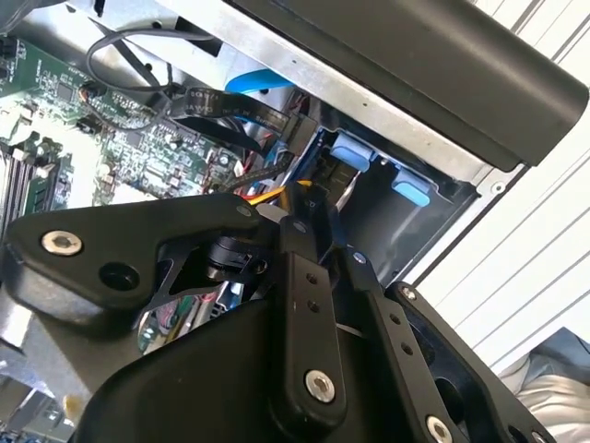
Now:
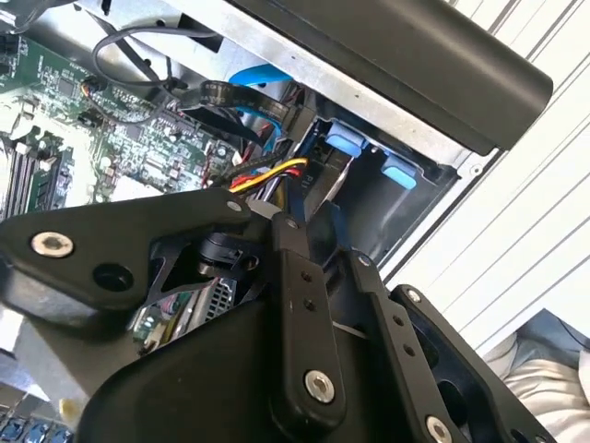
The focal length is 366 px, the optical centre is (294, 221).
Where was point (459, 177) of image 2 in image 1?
[479, 195]
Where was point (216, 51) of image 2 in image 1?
[215, 54]
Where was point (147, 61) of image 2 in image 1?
[148, 66]
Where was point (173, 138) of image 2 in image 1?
[174, 146]
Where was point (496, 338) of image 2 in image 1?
[511, 356]
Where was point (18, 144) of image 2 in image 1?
[15, 150]
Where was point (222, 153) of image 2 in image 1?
[224, 162]
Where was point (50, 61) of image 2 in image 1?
[48, 65]
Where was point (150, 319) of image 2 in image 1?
[150, 331]
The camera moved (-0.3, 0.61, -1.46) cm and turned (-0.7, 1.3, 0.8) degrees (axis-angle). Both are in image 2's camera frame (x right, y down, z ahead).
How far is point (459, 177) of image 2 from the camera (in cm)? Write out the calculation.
In image 1: (479, 195)
Lens distortion: small
Corrected for the turn = (479, 195) rotated by (0.7, -1.3, -0.8) degrees = (468, 188)
Shift in y = 188 − 177 = 11 px
Pixels from centre = 188 − 221 = -33 px
Depth = (focal length × move down − pixels from centre × move ahead) ÷ shift = (366 × 0.61 − (-33) × (-1.46)) ÷ 11 = (223.26 − 48.18) ÷ 11 = 175.08 ÷ 11 = 15.9 cm
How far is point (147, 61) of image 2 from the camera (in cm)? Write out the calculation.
In image 1: (148, 66)
Lens distortion: small
Corrected for the turn = (148, 66) rotated by (0.7, -1.3, -0.8) degrees = (135, 61)
Shift in x = 135 − 147 = -12 px
Pixels from centre = 135 − 294 = -159 px
Depth = (focal length × move right − pixels from centre × move ahead) ÷ shift = (366 × (-0.3) − (-159) × (-1.46)) ÷ (-12) = (-109.8 − 232.14) ÷ (-12) = -341.94 ÷ (-12) = 28.5 cm
